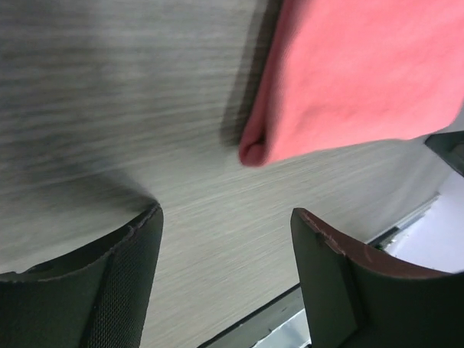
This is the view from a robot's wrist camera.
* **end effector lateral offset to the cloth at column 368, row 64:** 7 centimetres to the right
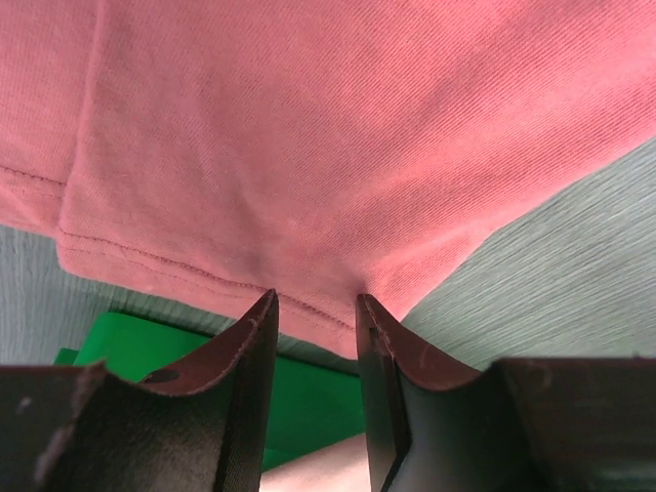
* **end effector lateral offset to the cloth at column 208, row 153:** 3 centimetres to the left
